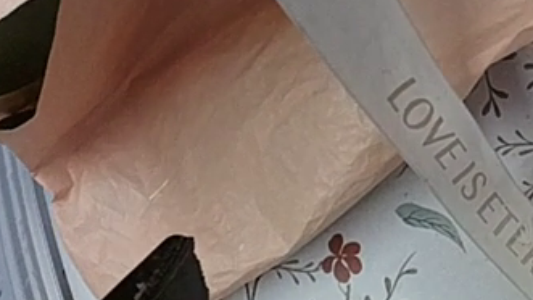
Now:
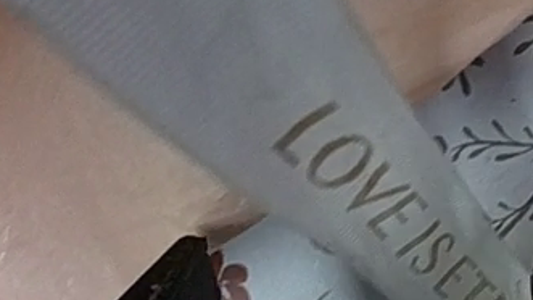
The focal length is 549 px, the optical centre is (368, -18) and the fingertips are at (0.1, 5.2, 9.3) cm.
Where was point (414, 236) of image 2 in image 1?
[461, 170]
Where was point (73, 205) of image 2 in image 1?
[249, 193]
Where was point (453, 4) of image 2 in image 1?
[472, 43]
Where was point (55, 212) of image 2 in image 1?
[234, 201]
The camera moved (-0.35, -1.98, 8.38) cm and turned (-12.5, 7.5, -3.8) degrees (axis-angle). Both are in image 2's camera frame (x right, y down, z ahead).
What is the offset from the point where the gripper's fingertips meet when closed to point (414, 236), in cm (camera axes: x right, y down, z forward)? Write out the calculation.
In image 1: (461, 170)
Lens distortion: large, but it has little effect on this depth
Without the rotation = (461, 170) rotated by (12.5, -7.5, 3.8) degrees = (377, 45)
Disparity in y = 45 − 236 = -191 px
Pixels from centre = 45 − (-18) = 63 px
Depth = (focal length × move down − pixels from centre × move ahead) / disparity = (549 × (-1.98) − 63 × 8.38) / (-191) = (-1087.02 − 527.94) / (-191) = -1614.96 / (-191) = 8.5 cm
Right of the camera ≈ 0.8 cm
Down from the camera ≈ 4.2 cm
From the fingertips = (right, down, depth) − fingertips = (0.8, 4.2, 8.5) − (0.1, 5.2, 9.3) = (0.7, -1.0, -0.8) cm
Would the fingertips close on that exact spot? maybe
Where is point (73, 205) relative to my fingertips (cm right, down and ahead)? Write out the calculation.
In image 1: (249, 193)
Lens distortion: too large to triangulate
Depth by eye ≈ 10.8 cm
Right of the camera ≈ -6.9 cm
Down from the camera ≈ 5.2 cm
From the fingertips = (right, down, depth) − fingertips = (-6.9, 5.2, 10.8) − (0.1, 5.2, 9.3) = (-7.0, 0.0, 1.5) cm
Would the fingertips close on that exact spot? no
